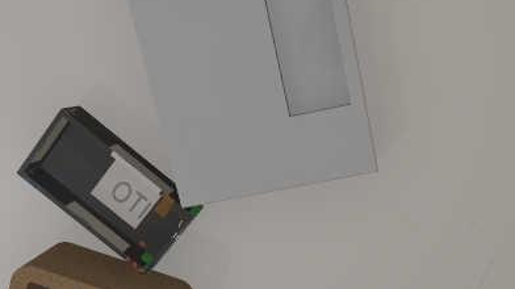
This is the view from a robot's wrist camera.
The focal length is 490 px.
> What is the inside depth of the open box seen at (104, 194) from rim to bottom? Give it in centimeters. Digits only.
1.4
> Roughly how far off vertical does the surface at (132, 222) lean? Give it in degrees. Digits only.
90
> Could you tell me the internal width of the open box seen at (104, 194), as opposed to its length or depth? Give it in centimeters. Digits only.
3.4
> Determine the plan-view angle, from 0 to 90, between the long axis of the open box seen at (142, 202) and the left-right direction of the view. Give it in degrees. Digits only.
39
